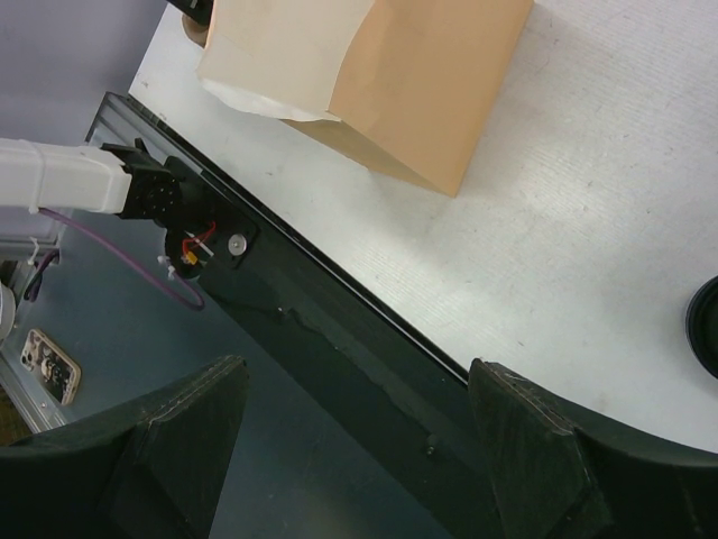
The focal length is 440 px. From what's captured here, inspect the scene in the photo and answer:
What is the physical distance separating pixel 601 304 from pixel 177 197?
482mm

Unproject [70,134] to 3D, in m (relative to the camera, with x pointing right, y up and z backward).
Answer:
(-0.475, 0.222, -0.724)

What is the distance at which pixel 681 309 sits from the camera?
380 millimetres

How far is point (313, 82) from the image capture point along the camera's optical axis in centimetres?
23.3

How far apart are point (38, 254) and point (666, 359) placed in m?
0.902

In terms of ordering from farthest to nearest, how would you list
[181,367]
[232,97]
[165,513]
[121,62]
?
[121,62]
[181,367]
[232,97]
[165,513]

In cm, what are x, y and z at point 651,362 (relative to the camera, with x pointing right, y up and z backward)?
(26.3, -8.4, -39.0)

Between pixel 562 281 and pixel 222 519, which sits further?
pixel 222 519

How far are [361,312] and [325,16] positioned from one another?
1.107 feet

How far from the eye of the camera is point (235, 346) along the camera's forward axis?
59.4 cm

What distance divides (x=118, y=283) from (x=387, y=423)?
0.480 meters

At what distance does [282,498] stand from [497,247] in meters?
0.409

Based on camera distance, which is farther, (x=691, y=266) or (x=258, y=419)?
(x=258, y=419)

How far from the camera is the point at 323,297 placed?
0.535m

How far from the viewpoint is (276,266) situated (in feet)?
1.853

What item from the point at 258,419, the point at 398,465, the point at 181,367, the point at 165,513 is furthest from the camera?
the point at 181,367

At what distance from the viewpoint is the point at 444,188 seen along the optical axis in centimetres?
43.1

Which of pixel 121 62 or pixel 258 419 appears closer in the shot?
pixel 258 419

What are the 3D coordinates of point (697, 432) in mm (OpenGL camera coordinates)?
(292, -141, -375)

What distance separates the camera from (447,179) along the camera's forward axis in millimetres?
425

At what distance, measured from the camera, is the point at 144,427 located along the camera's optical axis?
82mm

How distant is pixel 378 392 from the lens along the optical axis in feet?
1.654

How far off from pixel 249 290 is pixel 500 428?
1.645ft
